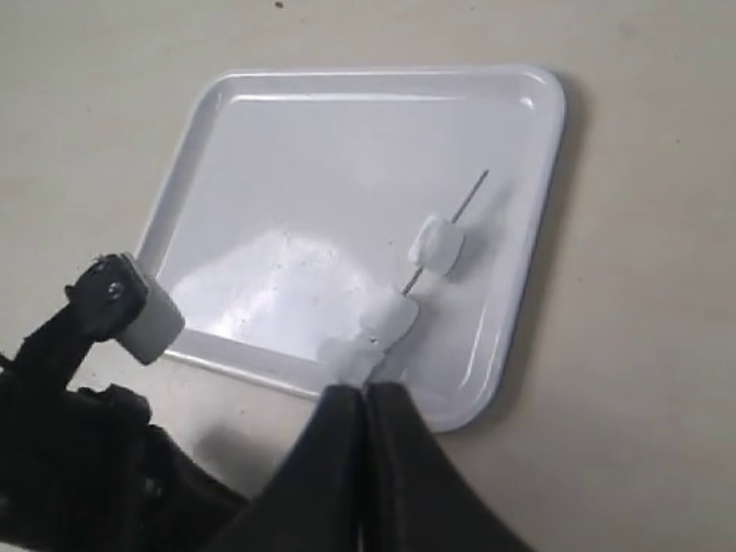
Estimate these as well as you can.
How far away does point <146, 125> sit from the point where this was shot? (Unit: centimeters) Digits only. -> 52.5
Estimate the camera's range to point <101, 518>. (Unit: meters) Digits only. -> 0.282
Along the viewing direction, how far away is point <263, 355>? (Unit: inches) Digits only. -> 15.8
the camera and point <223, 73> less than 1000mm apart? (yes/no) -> yes
